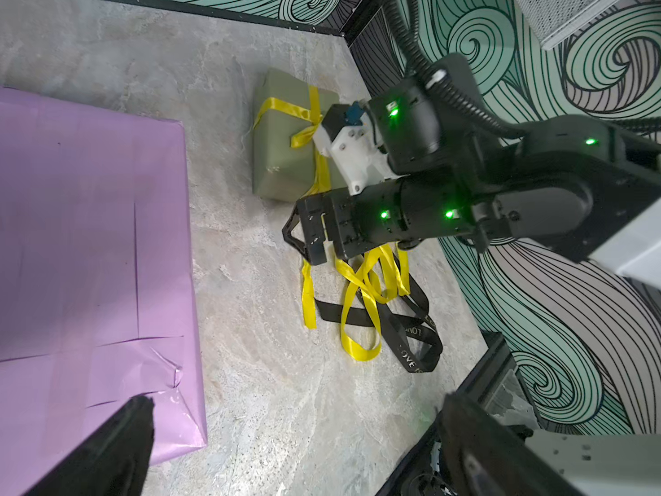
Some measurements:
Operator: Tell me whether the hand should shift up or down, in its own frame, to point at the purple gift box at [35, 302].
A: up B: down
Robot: B
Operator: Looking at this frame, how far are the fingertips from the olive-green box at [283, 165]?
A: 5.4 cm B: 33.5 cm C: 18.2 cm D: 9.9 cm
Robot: B
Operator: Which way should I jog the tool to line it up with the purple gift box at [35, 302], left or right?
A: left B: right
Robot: A
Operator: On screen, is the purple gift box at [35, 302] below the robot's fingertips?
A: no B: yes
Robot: A
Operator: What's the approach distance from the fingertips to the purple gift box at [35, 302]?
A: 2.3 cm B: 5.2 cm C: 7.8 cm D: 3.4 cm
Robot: C
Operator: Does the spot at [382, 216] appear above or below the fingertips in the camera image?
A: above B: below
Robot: A
